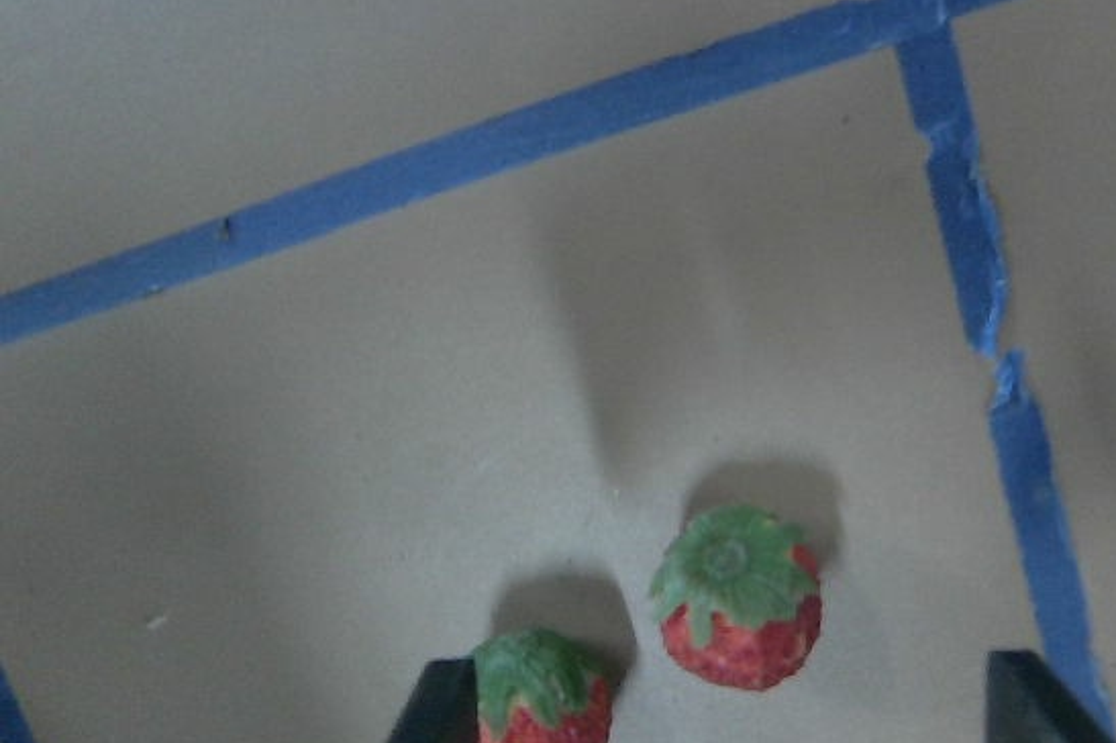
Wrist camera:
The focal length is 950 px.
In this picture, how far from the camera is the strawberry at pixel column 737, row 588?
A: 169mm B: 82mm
A: 169mm
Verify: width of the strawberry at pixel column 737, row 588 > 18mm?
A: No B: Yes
B: Yes
